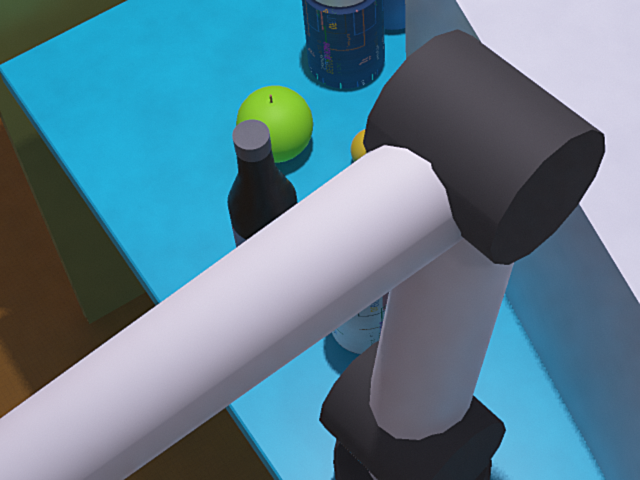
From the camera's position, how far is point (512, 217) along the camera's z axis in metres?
0.80

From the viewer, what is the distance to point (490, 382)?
3.979ft

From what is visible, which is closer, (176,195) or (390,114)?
(390,114)

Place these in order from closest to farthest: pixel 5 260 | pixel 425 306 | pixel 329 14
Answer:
pixel 425 306 → pixel 329 14 → pixel 5 260

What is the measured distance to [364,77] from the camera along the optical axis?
1.39 meters

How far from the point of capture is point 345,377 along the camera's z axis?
106.7 cm

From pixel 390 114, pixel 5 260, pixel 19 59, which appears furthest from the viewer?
pixel 5 260

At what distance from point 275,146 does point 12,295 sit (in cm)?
83.1

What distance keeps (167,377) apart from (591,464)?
47.8cm

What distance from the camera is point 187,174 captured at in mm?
1355

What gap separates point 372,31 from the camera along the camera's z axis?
4.386ft

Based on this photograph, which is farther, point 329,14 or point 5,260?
point 5,260

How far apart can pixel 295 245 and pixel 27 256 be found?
50.85 inches

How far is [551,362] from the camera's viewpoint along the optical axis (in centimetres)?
119.3

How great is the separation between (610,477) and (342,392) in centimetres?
25.2

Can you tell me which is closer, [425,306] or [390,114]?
[390,114]

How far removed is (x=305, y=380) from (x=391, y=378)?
0.785ft

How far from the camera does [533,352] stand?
4.023 ft

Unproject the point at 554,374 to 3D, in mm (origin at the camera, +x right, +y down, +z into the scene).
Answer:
(206, 118, 1197)

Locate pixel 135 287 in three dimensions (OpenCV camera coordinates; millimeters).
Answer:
(-268, 69, 1975)

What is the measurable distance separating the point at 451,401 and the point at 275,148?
0.40 metres

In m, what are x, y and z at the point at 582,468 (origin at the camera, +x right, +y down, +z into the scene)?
(0.224, 0.195, 1.164)

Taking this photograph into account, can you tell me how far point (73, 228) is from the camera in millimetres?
1789
